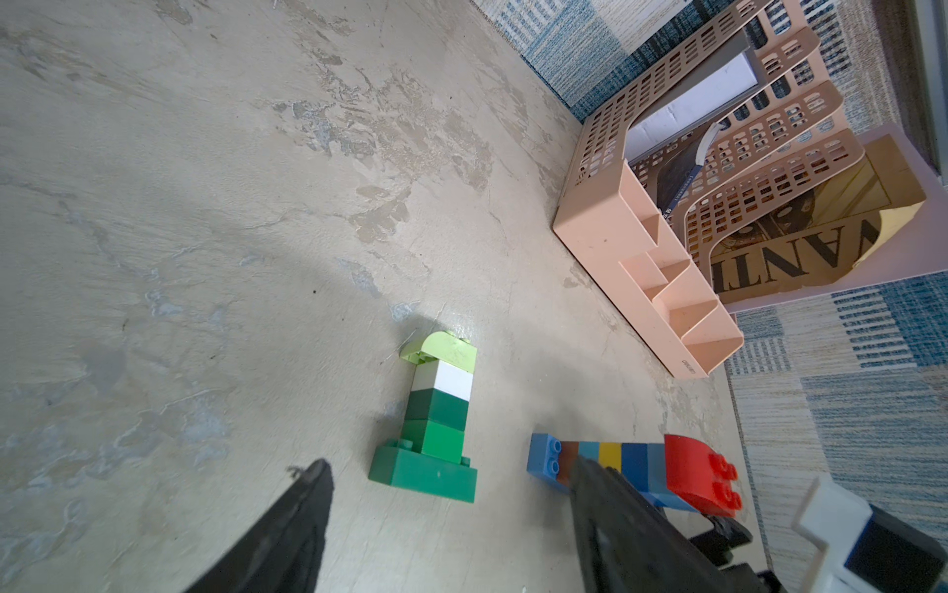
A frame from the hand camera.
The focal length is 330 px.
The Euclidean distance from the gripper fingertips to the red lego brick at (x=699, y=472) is 7.5 in.
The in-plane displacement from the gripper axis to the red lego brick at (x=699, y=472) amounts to 5.8 in right and 3.9 in down.
